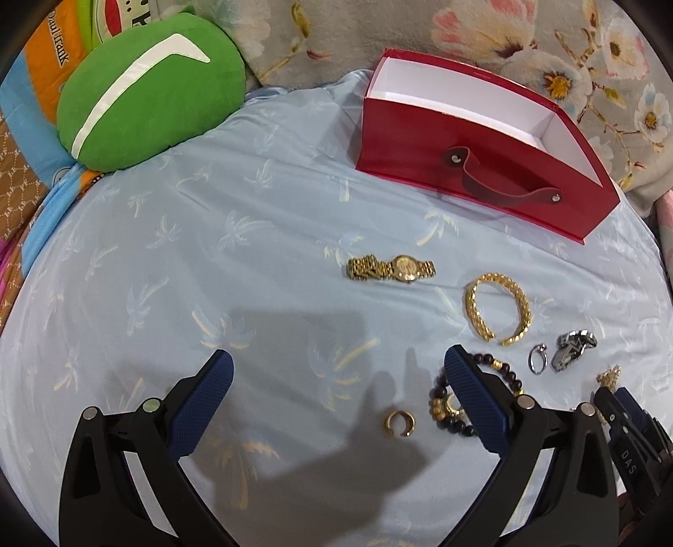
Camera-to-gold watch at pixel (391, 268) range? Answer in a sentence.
It's about 18.5 cm away.

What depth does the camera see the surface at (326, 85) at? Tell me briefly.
Roughly 38.7 cm.

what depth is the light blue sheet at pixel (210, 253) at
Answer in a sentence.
It's roughly 19.1 cm from the lens.

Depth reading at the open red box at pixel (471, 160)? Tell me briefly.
Maybe 20.2 cm.

